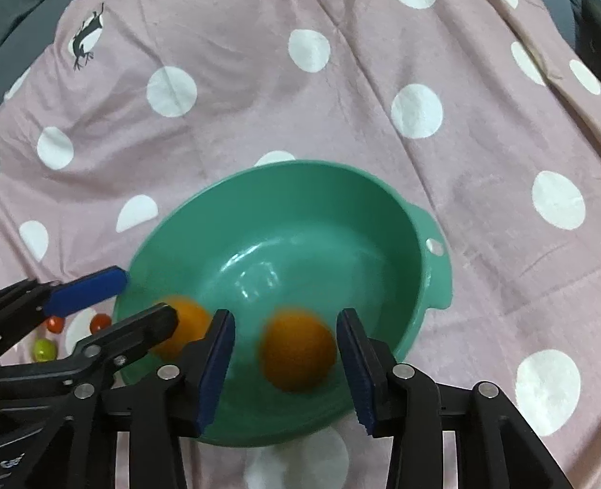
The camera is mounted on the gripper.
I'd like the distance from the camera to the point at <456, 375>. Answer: 16.7 cm.
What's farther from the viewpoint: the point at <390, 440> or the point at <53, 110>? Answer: The point at <53, 110>.
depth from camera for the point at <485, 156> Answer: 26.7 cm.
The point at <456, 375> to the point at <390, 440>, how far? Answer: 6.2 cm.
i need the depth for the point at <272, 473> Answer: 14.9 cm.
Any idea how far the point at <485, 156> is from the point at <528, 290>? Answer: 15.3 cm.
